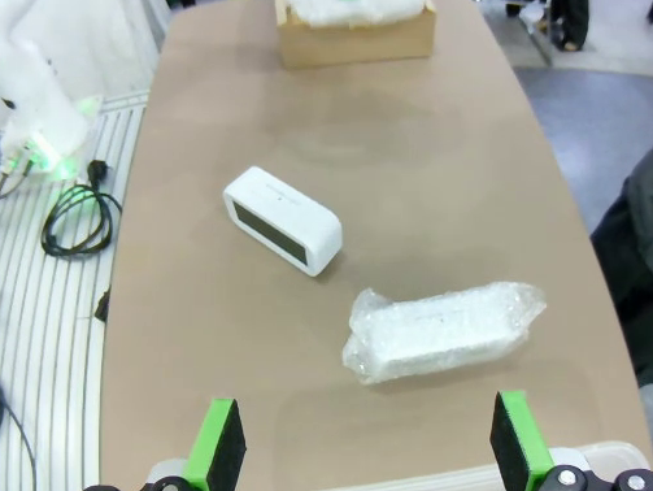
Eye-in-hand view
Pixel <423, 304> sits 422 millimetres from the camera.
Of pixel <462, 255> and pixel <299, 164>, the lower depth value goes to pixel <462, 255>.
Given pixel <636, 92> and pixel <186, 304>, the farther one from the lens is pixel <636, 92>.
